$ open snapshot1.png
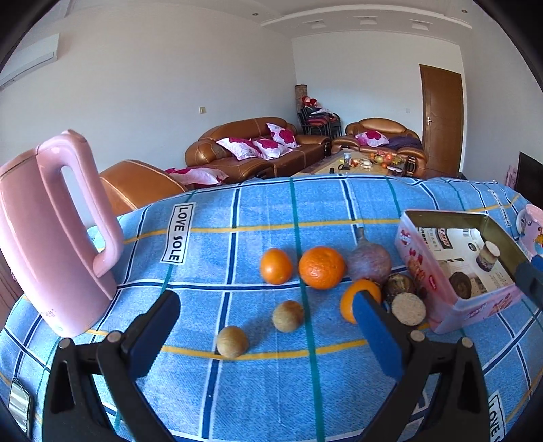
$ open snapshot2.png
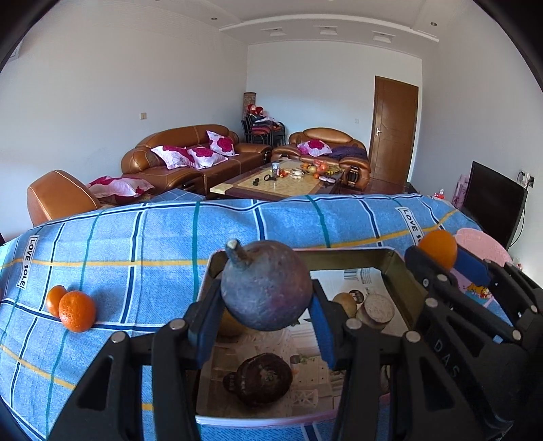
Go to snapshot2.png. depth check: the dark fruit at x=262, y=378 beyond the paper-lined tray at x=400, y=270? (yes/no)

No.

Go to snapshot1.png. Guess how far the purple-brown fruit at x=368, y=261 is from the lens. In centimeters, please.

17.0 cm.

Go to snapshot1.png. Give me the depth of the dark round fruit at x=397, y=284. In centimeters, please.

16.1 cm.

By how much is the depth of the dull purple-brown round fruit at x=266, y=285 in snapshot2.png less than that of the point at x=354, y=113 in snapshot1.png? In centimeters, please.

315.8 cm.

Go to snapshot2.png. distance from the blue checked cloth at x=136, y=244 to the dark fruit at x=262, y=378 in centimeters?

20.0 cm.

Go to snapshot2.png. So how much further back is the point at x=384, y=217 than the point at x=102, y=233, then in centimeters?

4.9 cm.

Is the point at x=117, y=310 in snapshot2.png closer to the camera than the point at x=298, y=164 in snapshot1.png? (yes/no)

Yes.

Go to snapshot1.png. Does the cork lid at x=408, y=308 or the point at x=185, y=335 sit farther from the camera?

The point at x=185, y=335.

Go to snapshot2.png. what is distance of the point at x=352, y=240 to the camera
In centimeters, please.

24.4 cm.

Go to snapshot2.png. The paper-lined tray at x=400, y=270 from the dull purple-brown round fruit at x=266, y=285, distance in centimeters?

17.7 cm.

